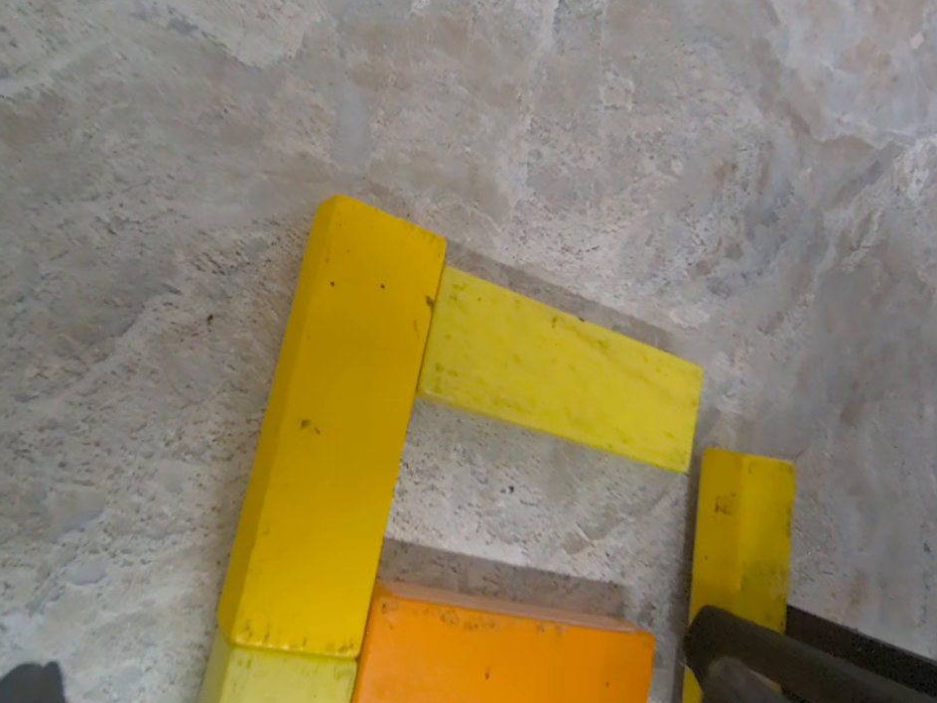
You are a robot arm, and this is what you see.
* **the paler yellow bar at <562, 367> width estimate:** 28mm
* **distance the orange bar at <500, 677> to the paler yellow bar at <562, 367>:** 69mm
